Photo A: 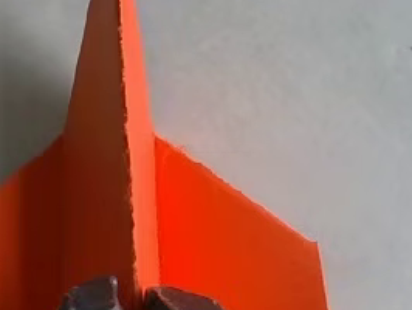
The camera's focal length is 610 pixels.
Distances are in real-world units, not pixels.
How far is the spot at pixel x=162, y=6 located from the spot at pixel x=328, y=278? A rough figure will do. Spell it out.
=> three inches
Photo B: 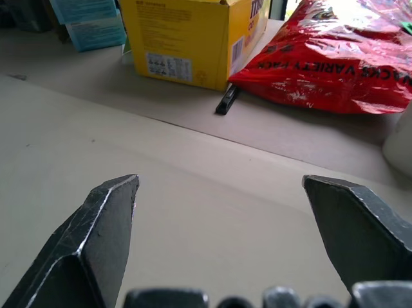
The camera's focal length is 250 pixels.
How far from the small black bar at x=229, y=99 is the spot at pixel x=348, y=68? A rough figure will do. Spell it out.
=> five inches
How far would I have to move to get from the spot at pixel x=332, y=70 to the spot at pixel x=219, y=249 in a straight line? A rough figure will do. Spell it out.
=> nine inches
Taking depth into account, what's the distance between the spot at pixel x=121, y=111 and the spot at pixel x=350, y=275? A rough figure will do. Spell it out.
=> twelve inches
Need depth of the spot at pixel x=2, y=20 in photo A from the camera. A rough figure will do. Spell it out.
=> six inches
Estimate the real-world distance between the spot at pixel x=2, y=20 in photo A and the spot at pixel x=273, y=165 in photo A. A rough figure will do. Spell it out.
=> three inches
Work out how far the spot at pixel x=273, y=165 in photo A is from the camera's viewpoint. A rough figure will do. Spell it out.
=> six inches
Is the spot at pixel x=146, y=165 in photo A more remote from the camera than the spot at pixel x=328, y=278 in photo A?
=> nope
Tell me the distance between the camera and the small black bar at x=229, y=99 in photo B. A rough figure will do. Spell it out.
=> twelve inches
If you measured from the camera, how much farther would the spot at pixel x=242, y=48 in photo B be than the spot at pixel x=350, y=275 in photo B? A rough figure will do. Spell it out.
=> twelve inches
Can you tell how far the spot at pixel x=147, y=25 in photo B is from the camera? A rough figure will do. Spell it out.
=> twelve inches
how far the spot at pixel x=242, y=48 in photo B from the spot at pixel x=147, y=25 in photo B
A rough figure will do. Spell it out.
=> five inches
